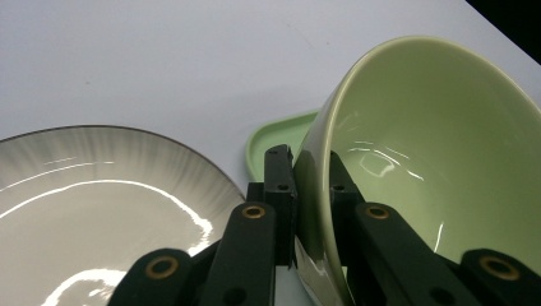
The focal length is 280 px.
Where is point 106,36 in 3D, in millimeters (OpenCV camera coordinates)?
(-146, -104, 244)

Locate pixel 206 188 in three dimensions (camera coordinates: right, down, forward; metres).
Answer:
(-0.042, 0.023, 0.181)

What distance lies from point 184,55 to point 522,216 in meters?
0.267

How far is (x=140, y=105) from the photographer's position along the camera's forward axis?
217 mm

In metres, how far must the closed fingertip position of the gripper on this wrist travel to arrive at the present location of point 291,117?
0.130

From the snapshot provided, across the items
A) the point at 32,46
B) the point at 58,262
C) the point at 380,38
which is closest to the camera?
the point at 58,262

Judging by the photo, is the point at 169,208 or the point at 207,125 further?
the point at 207,125

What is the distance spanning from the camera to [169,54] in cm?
25.3

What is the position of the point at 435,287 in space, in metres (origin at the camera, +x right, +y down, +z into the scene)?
(0.029, 0.023, 0.048)

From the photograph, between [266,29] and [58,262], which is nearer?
[58,262]

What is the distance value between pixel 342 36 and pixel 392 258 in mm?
347

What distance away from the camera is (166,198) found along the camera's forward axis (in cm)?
17.8

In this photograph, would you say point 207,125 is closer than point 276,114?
Yes

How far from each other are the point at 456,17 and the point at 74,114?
23.17 inches

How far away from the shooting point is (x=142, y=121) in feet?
0.687

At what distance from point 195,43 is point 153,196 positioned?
6.46 inches

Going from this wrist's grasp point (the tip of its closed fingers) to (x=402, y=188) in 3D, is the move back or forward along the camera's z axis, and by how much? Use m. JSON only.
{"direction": "forward", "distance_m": 0.055}

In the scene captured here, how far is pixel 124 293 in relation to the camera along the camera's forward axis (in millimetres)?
51

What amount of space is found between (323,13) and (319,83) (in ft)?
0.453

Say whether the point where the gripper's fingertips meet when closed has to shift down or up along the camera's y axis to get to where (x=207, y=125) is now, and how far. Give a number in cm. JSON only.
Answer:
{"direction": "up", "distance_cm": 3.0}

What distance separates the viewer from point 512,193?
14.0 cm

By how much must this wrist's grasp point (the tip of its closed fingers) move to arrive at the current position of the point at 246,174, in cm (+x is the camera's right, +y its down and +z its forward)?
(-2.8, 0.8, 9.6)

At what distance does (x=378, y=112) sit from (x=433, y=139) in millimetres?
40

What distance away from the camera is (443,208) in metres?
0.166

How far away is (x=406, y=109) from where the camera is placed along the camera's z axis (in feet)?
0.518

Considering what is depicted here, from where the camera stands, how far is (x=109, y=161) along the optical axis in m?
0.173

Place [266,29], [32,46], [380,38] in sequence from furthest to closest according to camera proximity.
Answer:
[380,38]
[266,29]
[32,46]
